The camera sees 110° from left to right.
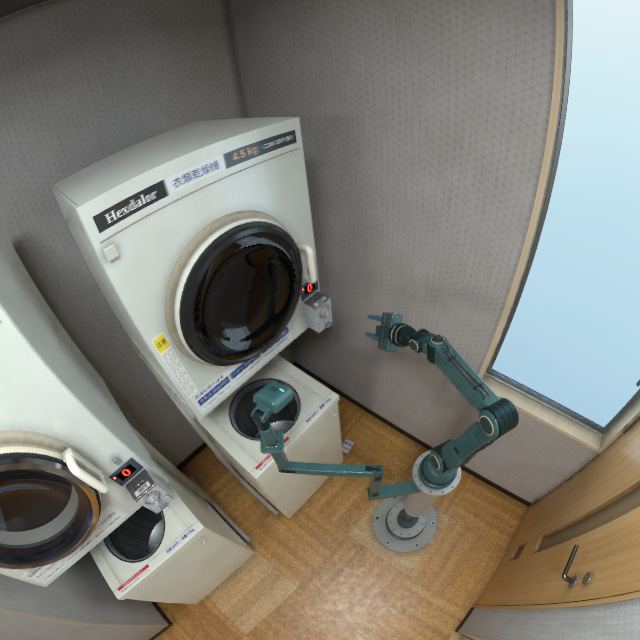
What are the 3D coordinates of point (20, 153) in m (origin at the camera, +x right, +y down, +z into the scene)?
(-1.027, -0.571, 0.704)

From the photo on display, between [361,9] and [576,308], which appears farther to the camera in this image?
[576,308]

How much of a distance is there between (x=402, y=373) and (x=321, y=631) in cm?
152.8

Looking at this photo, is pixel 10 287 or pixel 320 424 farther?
pixel 320 424

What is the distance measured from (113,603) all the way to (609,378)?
2.423 m

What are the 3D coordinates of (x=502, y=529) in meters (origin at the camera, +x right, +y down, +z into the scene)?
(1.095, 1.257, 1.507)

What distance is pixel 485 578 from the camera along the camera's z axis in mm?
1313

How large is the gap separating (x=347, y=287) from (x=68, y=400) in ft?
4.322

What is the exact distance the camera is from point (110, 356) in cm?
133.9

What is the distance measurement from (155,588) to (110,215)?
1.419 m

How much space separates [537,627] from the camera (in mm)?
571

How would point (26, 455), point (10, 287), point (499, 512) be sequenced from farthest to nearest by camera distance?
point (499, 512)
point (10, 287)
point (26, 455)

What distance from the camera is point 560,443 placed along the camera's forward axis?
1166 mm

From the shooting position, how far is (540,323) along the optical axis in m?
1.065

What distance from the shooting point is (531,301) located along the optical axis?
1049 mm

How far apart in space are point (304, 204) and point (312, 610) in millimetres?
1952

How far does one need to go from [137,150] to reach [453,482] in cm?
145.9

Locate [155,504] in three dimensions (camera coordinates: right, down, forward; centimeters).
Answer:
(-42.0, 47.1, 68.6)

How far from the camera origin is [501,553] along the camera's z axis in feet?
4.591

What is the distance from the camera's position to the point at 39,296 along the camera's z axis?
0.729 meters

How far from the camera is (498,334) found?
44.45 inches

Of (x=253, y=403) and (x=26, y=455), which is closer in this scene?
(x=26, y=455)

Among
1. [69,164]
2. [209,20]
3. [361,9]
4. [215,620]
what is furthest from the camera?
[215,620]
